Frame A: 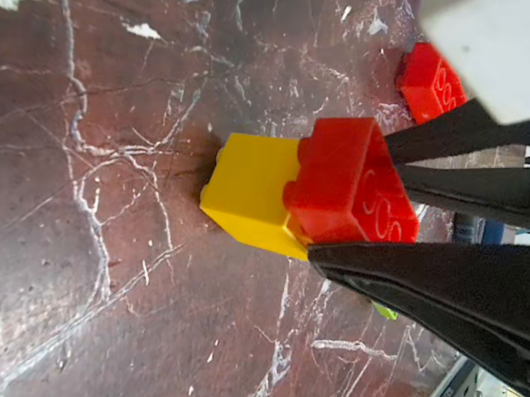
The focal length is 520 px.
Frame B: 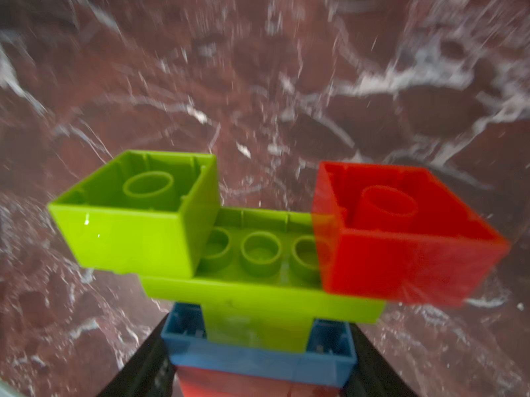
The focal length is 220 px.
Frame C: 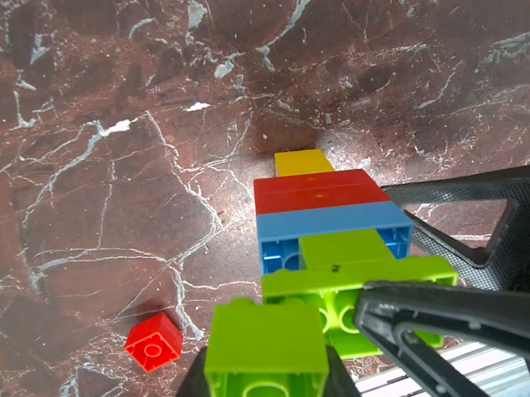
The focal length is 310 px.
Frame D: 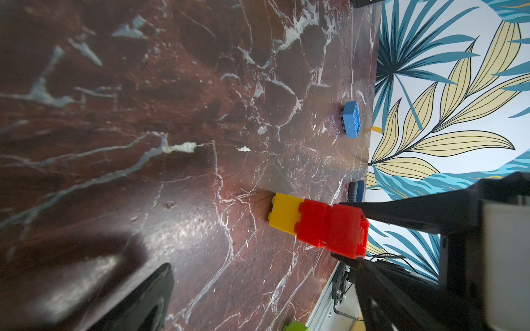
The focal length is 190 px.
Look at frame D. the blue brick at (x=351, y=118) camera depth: 34.5 cm.
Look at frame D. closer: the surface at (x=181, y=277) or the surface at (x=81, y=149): The surface at (x=81, y=149).
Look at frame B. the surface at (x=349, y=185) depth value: 7.0 cm.
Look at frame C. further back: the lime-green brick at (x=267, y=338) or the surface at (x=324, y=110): The surface at (x=324, y=110).
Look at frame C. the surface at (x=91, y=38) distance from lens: 17.5 cm.
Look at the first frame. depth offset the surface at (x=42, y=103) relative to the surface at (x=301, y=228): -3.5 cm.
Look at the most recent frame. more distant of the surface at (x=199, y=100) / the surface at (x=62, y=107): The surface at (x=199, y=100).
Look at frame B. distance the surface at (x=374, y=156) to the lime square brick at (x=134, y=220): 20.2 cm.
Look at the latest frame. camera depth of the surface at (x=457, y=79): 53.9 cm.
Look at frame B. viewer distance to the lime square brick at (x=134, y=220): 4.8 cm.
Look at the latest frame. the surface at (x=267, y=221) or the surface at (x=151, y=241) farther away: The surface at (x=267, y=221).
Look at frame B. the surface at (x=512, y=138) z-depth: 20.1 cm.
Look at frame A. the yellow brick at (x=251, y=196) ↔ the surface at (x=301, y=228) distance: 2.3 cm.
